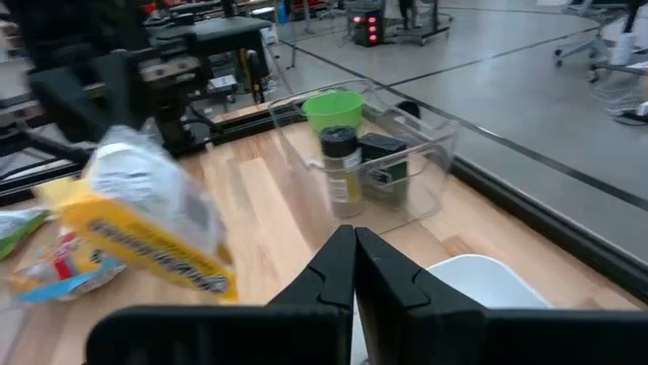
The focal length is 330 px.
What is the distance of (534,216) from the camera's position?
35.0 centimetres

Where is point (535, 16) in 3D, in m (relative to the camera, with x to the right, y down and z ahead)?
(3.250, -2.571, 5.030)

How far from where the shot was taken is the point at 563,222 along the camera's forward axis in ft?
1.091

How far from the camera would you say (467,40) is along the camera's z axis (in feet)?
15.037

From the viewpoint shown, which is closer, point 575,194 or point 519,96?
point 575,194

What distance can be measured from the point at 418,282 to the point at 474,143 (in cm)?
250.2

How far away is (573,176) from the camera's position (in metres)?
1.861

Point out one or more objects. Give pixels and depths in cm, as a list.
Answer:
- yellow snack bag (152, 238): 17.4 cm

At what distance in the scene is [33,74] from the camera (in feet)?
0.731

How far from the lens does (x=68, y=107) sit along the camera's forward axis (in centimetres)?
22.8

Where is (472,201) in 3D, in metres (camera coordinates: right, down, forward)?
(0.185, 0.022, 0.411)

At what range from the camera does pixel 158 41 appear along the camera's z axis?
27.0cm

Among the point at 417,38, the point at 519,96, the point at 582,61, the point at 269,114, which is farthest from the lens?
the point at 417,38

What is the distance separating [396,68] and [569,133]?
84.89 inches

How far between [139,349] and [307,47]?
5797 millimetres

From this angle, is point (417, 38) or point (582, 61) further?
point (417, 38)

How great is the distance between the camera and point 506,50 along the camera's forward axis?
155.06 inches

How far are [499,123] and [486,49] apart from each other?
6.882ft
